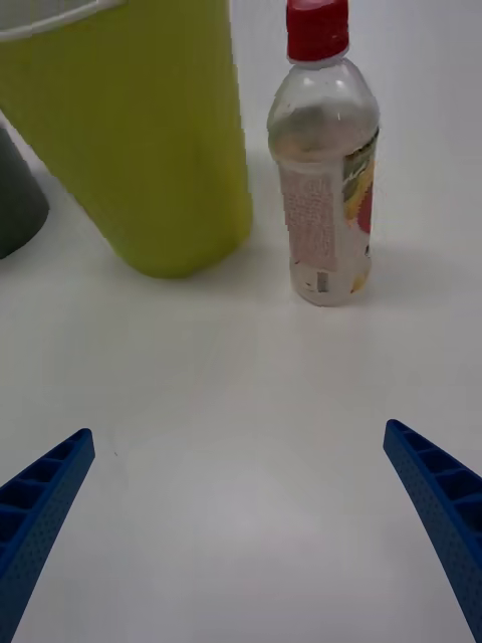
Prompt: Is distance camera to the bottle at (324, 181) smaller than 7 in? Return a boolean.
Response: False

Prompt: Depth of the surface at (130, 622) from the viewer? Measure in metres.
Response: Roughly 0.225 m

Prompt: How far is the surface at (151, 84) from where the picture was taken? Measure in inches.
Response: Roughly 9.7 in

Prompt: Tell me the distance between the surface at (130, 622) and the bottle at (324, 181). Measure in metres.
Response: Roughly 0.284 m

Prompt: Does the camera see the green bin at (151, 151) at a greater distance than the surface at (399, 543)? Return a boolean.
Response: True

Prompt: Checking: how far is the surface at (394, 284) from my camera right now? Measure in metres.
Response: Roughly 0.338 m

